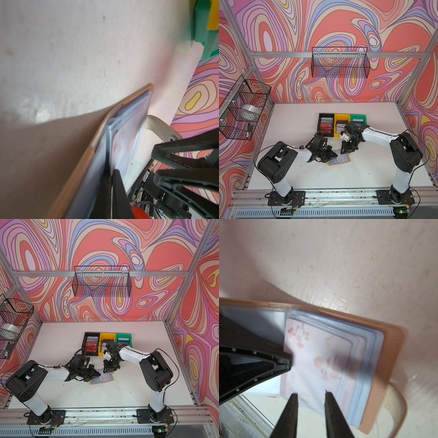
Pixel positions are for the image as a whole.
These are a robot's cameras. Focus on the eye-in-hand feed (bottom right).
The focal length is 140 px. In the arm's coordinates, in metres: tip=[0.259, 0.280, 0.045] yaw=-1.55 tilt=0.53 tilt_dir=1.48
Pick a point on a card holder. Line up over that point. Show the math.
Card holder: pixel (391, 348)
Going straight down, the gripper lands at: (330, 372)
Gap right in the image ≈ 0.040 m
Gap up in the image ≈ 0.033 m
Image right, in the arm's axes = (cos(yaw), sin(yaw)) = (cos(-1.55), sin(-1.55)) = (0.021, -1.000)
Image up, in the arm's axes = (-sin(yaw), cos(yaw)) = (1.000, 0.021)
Move = gap right × image right + gap up × image up = 0.040 × (0.021, -1.000) + 0.033 × (1.000, 0.021) = (0.034, -0.039) m
Target = tip + move = (0.259, 0.280) + (0.034, -0.039) = (0.293, 0.241) m
Distance to move = √(0.034² + (-0.039)²) = 0.052 m
Lined up to begin with (within 0.02 m)? 0.052 ≥ 0.02, so no
